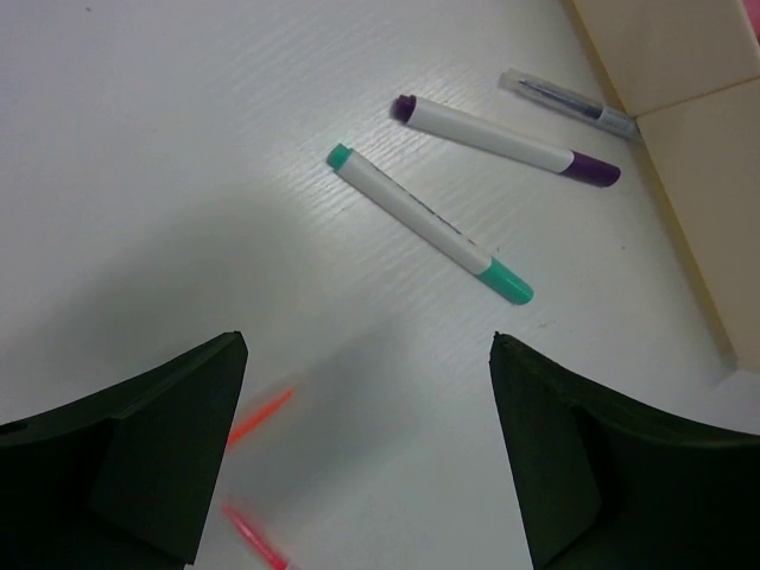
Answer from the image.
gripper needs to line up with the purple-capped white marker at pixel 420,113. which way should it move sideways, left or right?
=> Right
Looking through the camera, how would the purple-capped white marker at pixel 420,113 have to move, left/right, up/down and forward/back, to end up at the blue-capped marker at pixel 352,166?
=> Left 1.2 inches / down 1.0 inches / back 0.1 inches
